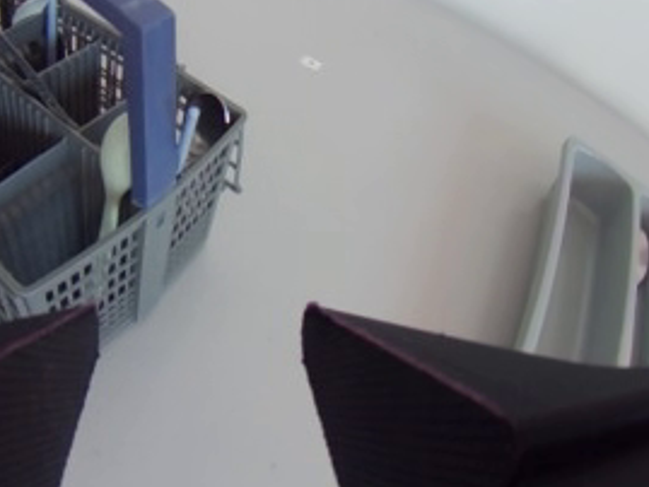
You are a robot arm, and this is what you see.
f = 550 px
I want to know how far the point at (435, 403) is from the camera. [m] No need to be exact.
Approximately 0.07 meters
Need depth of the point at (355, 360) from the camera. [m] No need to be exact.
Approximately 0.10 meters
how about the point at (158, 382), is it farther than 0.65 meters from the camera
No
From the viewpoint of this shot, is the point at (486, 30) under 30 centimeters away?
No
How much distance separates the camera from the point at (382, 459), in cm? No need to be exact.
Approximately 9 centimeters
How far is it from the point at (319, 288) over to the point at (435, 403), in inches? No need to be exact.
Approximately 12 inches
